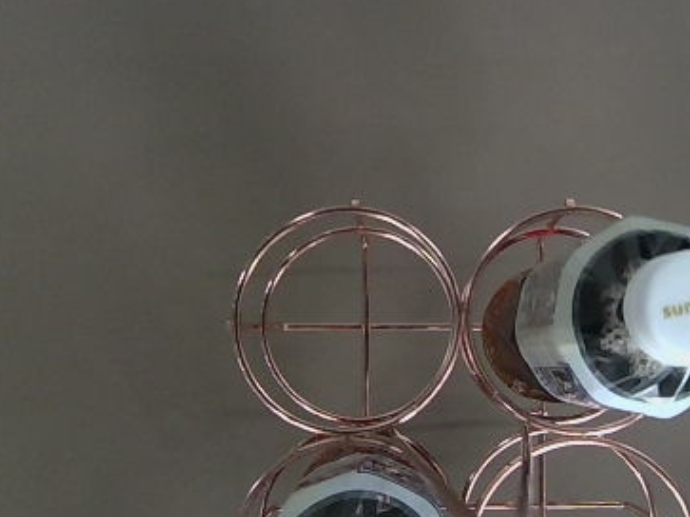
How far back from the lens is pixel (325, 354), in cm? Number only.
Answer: 49.8
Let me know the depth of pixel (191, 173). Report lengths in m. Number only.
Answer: 0.506
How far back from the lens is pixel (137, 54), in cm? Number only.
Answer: 51.2
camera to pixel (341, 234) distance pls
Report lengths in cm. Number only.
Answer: 50.5
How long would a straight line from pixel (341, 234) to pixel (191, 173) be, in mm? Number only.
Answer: 90
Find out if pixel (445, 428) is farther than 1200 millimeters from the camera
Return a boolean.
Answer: False
